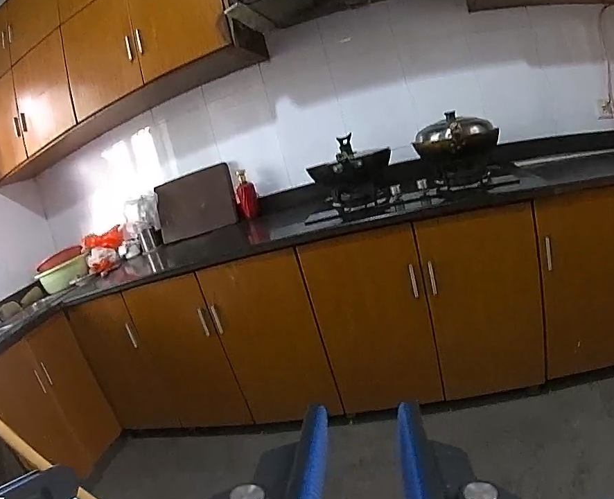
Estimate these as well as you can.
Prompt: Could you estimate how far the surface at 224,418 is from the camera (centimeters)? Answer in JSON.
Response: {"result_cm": 165.2}

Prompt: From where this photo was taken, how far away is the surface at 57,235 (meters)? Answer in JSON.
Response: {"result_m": 2.336}

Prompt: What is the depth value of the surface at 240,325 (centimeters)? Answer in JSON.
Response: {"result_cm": 149.3}

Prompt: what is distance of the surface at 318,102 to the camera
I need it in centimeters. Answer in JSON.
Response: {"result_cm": 178.3}

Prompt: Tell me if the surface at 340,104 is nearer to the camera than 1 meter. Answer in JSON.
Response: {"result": false}

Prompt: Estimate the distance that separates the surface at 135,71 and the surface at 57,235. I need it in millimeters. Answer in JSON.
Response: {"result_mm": 1312}

